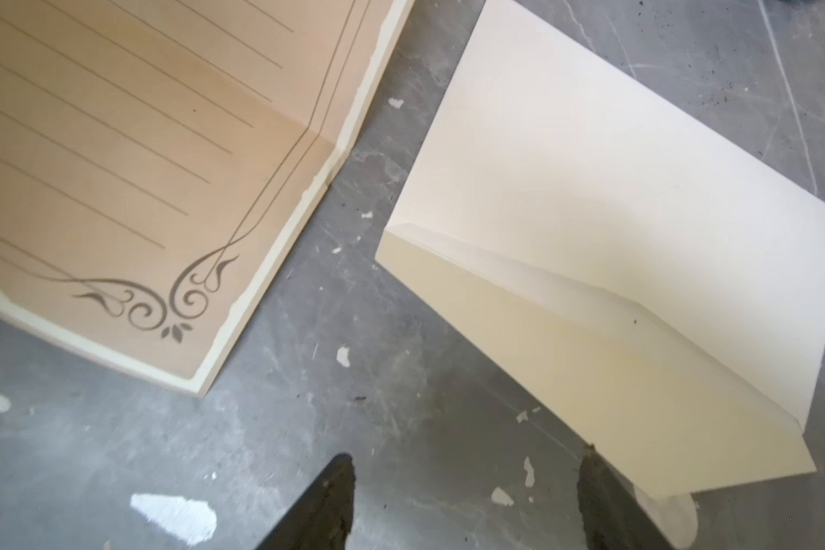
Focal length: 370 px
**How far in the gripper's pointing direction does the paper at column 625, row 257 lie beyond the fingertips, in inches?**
3.5 inches

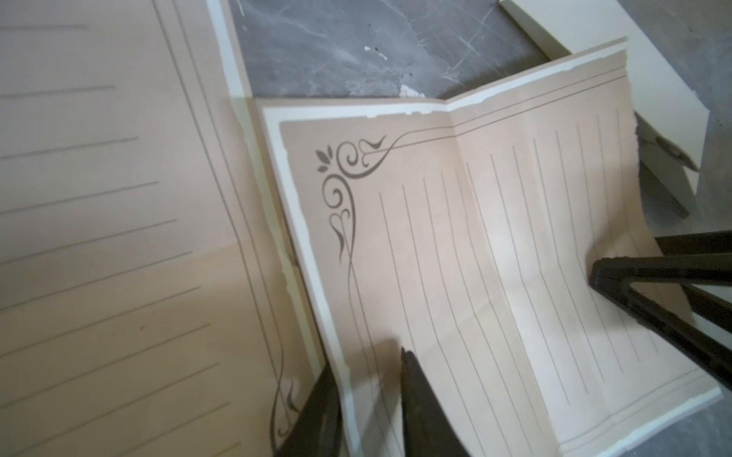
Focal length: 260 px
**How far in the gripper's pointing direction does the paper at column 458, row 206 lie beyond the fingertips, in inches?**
1.9 inches

